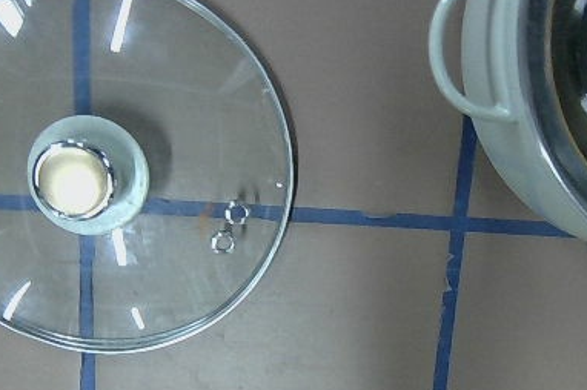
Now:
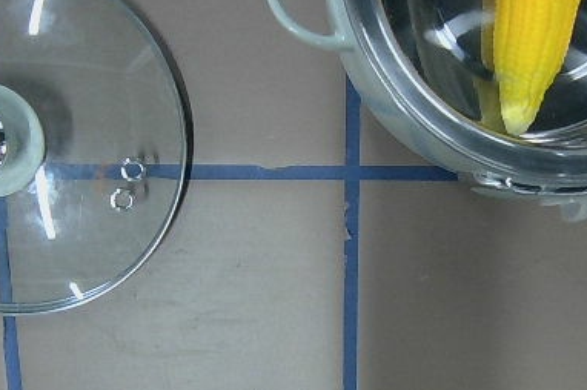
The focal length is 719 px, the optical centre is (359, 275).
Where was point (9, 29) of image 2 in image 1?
[112, 54]
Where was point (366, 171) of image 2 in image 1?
[474, 223]
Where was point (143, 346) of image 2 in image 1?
[227, 388]
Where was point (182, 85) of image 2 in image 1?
[290, 123]
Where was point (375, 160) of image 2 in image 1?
[484, 212]
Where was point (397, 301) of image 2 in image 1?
[491, 356]
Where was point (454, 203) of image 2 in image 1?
[559, 260]
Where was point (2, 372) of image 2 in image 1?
out of view
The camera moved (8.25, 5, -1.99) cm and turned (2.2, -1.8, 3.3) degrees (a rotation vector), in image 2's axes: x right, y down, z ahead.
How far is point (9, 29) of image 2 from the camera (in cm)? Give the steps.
In image 1: (112, 54)
Lens distortion: small
With the camera's turn undone = (112, 54) rotated by (-2.2, 1.8, -3.3) degrees = (128, 100)
Shift in x = 128 − 9 = 119 px
Pixels from centre = 128 − 359 = -231 px
Depth = (focal length × move right − pixels from centre × move ahead) / shift = (719 × 8.25 − (-231) × (-1.99)) / 119 = (5931.75 − 459.69) / 119 = 5472.06 / 119 = 46.0 cm
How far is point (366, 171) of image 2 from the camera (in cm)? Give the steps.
In image 1: (474, 223)
Lens distortion: small
With the camera's turn undone = (474, 223) rotated by (-2.2, 1.8, -3.3) degrees = (495, 243)
Shift in x = 495 − 366 = 129 px
Pixels from centre = 495 − 359 = 136 px
Depth = (focal length × move right − pixels from centre × move ahead) / shift = (719 × 8.25 − 136 × (-1.99)) / 129 = (5931.75 − (-270.64)) / 129 = 6202.39 / 129 = 48.1 cm
